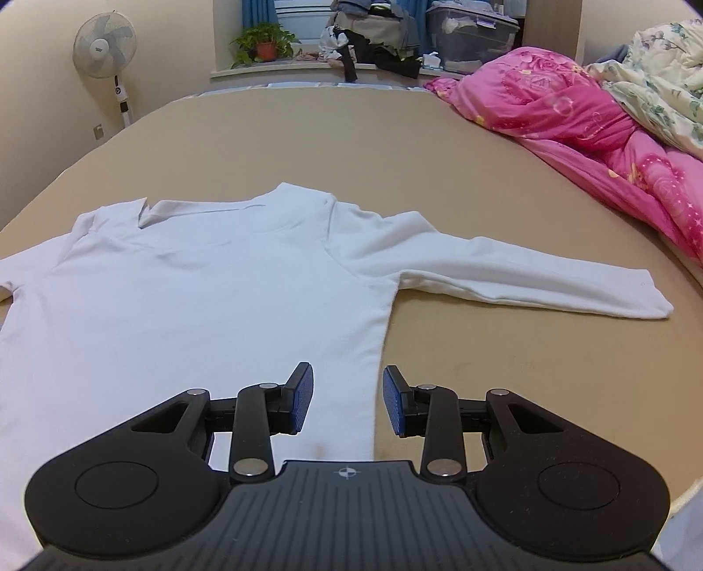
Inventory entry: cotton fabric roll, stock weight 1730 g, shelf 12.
Input: What is the distance between the surface at (104, 308) and the potted plant near (263, 44), measured point to point?
Output: Approximately 220.0 centimeters
Input: whats closer to the camera the surface at (86, 349) or the surface at (313, 157)
Output: The surface at (86, 349)
Input: I want to know how far the potted plant near (263, 44) is from the camera.
Output: Approximately 166.4 centimeters
Input: Need the closer of the surface at (104, 308) and the surface at (549, 316) to the camera.
Output: The surface at (104, 308)
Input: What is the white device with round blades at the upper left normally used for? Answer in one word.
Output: Cooling
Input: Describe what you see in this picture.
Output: A white long-sleeved garment is spread out on a tan surface in front of your black gripper, with bunched-up pink bedding to the right and a fan, a potted plant and a storage bin in the background.
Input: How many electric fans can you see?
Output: There is one electric fan.
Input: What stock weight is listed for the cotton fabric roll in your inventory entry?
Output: The listed stock weight is 1730 g.
